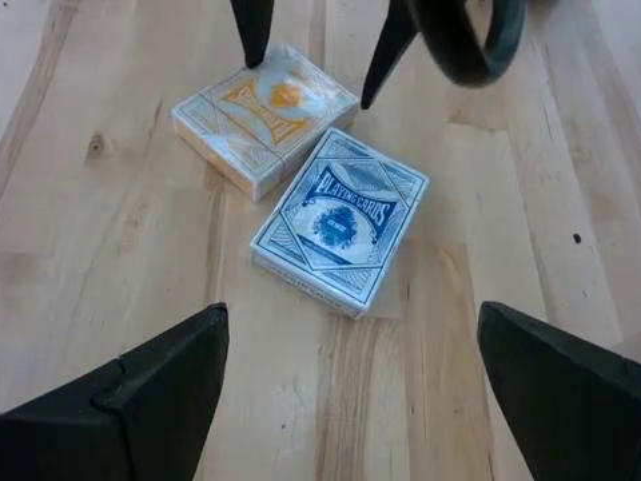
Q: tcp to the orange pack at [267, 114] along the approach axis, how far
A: 160 mm
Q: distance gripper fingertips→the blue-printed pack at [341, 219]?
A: 120 mm
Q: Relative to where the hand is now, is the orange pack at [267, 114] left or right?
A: Left
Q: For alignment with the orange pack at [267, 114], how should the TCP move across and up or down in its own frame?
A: Left: 39 mm, then up: 41 mm
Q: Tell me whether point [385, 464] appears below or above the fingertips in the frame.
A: Below
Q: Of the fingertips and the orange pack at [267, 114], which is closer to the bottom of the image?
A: The fingertips
